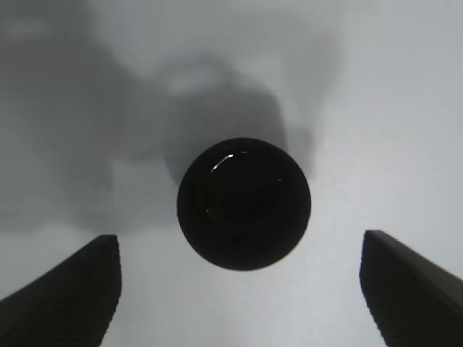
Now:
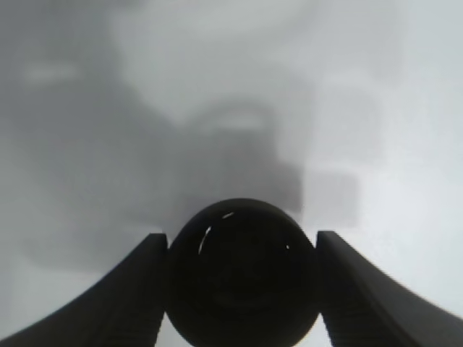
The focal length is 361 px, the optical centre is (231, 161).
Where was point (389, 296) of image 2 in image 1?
on the gripper
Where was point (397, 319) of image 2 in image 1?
on the gripper
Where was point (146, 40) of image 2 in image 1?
out of view
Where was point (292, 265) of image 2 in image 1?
on the gripper
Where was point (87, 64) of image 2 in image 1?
out of view
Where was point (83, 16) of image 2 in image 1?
out of view
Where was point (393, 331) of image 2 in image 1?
on the gripper
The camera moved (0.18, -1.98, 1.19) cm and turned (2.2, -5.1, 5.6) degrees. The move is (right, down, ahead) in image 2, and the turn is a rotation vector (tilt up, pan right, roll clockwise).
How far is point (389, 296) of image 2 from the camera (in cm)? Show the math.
In image 1: it moves with the camera, so can't triangulate
Depth by eye: about 7.7 cm
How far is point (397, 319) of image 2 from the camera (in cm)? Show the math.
In image 1: it moves with the camera, so can't triangulate
Depth by eye: about 6.9 cm
